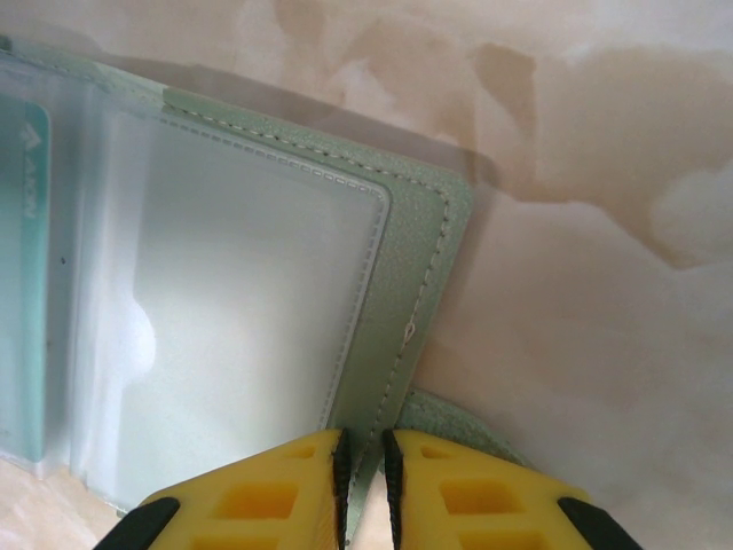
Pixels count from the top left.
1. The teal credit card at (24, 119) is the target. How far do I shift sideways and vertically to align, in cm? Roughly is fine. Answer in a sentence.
Move the gripper 7 cm to the left and 6 cm up.
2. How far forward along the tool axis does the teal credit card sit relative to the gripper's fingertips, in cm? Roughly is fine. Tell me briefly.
Estimated 3 cm.
